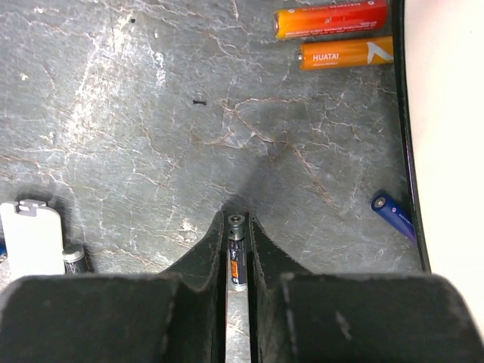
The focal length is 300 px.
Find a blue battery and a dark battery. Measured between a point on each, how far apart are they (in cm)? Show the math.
Blue battery: pixel (383, 204), depth ≈ 14.6 cm
Dark battery: pixel (236, 221), depth ≈ 14.6 cm
Difference across the image ≈ 7.4 cm
Depth difference = 14.6 - 14.6 = 0.0 cm
Total distance = √(difference across the image² + depth difference²) = √(7.4² + 0.0²) = 7.4 cm
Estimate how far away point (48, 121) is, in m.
0.130
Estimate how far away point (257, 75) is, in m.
0.128
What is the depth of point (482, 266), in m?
0.157
